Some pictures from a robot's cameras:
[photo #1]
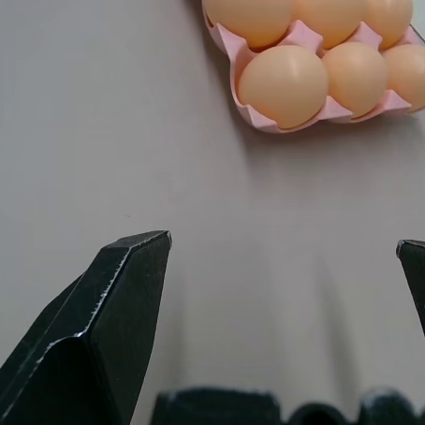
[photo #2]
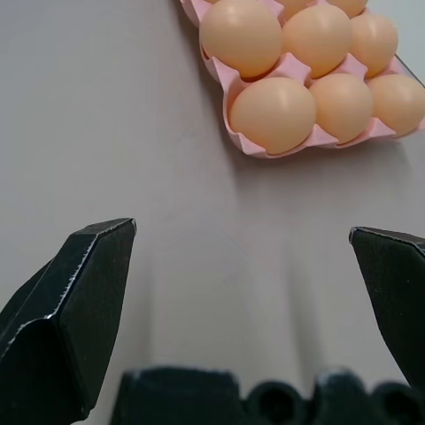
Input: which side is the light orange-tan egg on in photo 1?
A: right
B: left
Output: A: right
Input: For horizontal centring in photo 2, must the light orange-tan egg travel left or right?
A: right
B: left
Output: B: left
